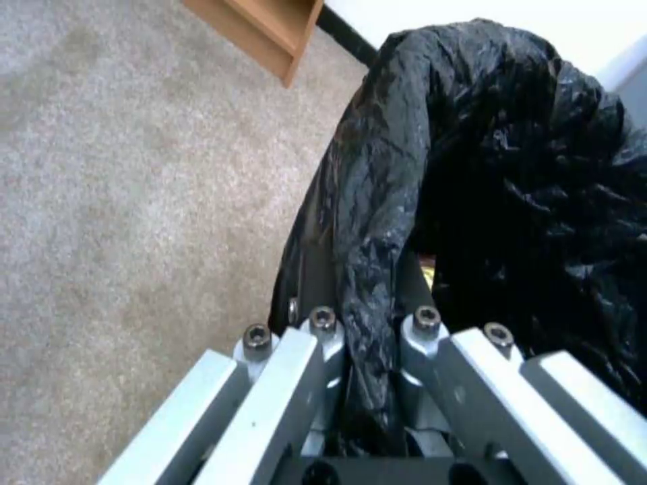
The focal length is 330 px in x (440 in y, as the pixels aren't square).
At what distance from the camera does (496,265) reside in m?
0.23

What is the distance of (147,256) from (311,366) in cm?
38.4

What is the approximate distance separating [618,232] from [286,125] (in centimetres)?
55.7

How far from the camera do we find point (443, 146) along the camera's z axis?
0.554ft

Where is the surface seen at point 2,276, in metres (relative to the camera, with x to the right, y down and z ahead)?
(-0.312, 0.027, 0.316)

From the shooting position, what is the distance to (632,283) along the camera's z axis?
0.636 ft

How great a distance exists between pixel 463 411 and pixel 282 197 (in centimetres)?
50.8

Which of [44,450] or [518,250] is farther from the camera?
[44,450]

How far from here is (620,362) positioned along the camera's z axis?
194mm

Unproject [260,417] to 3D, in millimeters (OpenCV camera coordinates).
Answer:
(-13, 27, 65)

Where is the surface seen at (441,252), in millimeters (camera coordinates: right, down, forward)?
(84, 7, 235)

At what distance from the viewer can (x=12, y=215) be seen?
0.34 meters

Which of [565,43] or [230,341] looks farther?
[565,43]

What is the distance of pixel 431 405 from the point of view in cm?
9.1

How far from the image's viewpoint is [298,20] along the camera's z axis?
2.397 ft

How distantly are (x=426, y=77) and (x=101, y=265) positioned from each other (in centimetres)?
38.0

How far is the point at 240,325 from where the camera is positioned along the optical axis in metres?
0.43

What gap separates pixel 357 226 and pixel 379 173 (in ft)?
0.06

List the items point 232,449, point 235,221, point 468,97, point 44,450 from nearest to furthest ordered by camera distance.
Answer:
point 232,449 → point 468,97 → point 44,450 → point 235,221

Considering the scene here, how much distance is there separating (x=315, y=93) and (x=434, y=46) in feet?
2.17

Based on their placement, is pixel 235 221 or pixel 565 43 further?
pixel 565 43

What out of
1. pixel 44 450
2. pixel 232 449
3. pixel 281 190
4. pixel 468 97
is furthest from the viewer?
pixel 281 190

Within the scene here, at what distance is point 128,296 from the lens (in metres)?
0.37
